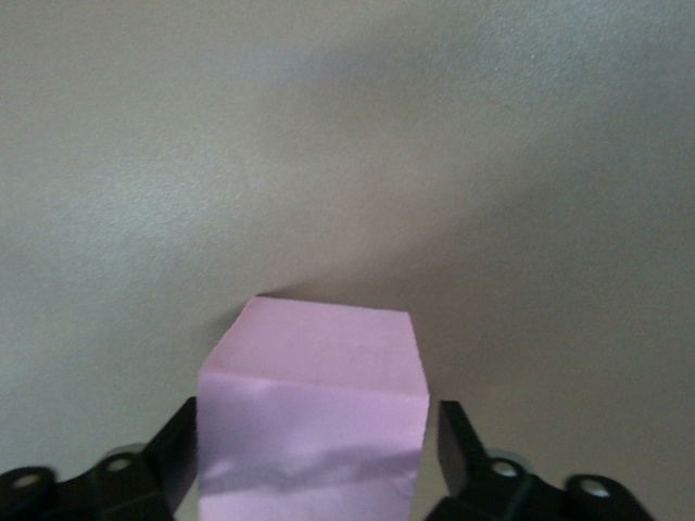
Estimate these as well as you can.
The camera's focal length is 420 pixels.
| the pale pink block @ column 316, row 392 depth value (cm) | 11 |
